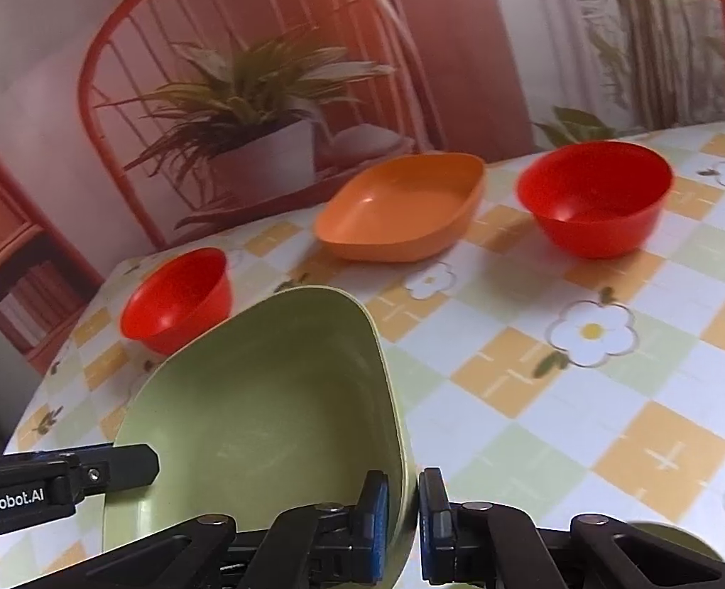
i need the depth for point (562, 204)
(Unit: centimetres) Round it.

40 cm

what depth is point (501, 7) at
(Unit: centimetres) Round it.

54 cm

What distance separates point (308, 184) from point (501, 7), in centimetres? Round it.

33 cm

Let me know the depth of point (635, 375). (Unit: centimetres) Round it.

28 cm

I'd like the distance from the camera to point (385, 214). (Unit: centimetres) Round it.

51 cm

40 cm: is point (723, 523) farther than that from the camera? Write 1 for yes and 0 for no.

0

